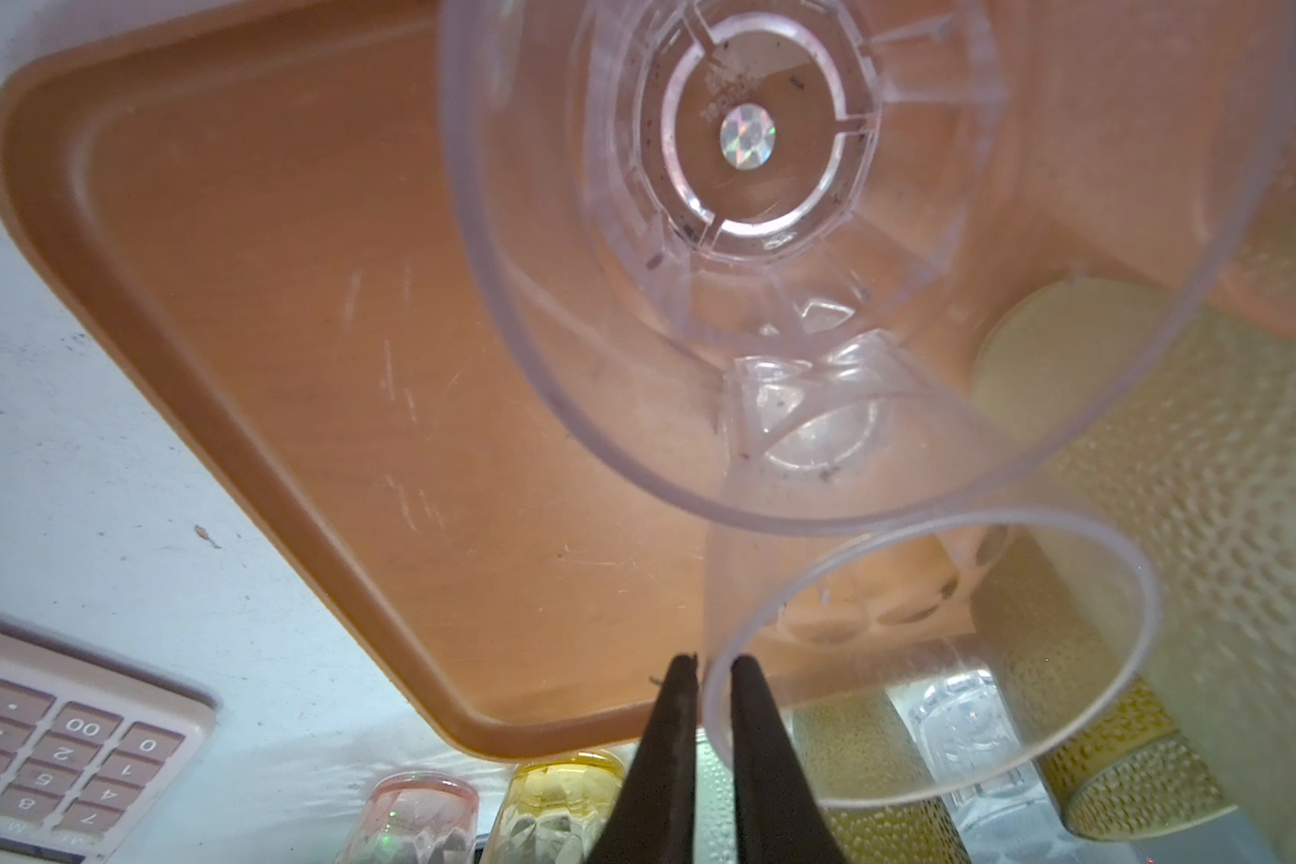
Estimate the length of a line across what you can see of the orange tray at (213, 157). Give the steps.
Actual size ≈ 27.1 cm
Edge pixels: (188, 18), (534, 755)
Size in the image = √((534 - 188)² + (755 - 18)²) = 814 px
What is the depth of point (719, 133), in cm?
12.8
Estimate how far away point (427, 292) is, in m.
0.141
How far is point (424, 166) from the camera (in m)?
0.126
